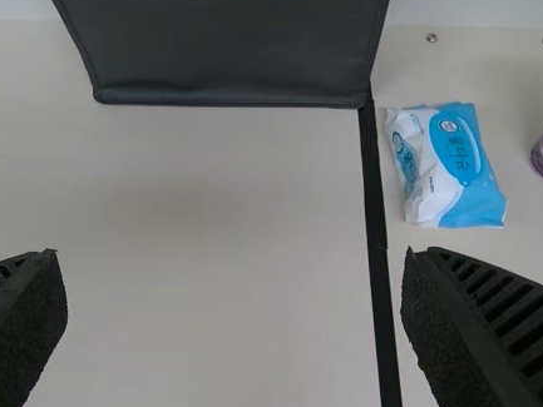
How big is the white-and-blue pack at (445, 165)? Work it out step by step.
True span ≈ 11.8 cm
Opposite edges: (433, 108), (459, 227)
Apparent span = √((459 - 433)² + (227 - 108)²) = 122 px
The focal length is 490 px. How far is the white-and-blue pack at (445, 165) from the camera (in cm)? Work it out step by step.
Depth = focal length · true span / apparent span = 490 · 11.8 / 122 = 47.4 cm
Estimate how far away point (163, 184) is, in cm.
49.7
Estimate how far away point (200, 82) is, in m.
0.522
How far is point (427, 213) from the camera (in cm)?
44.6
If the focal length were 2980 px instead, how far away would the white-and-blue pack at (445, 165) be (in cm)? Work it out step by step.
Depth = focal length · true span / apparent span = 2980 · 11.8 / 122 = 288.2 cm
